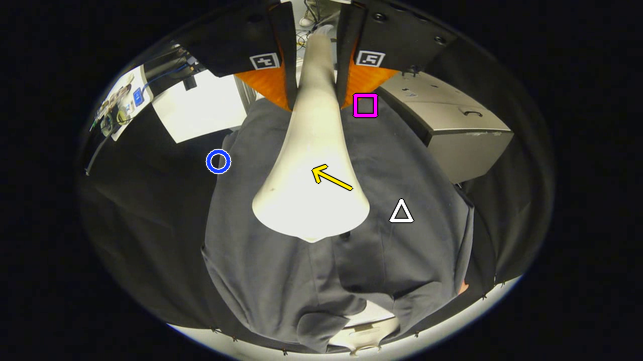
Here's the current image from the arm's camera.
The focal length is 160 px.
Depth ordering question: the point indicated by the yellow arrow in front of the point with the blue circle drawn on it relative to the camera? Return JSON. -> {"value": true}
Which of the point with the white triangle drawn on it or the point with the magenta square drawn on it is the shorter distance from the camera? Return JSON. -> {"value": "point with the white triangle drawn on it"}
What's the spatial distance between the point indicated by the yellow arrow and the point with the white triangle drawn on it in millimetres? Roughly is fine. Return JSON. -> {"value_mm": 174}
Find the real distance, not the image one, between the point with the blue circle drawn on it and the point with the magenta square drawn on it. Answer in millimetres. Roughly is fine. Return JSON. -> {"value_mm": 1194}
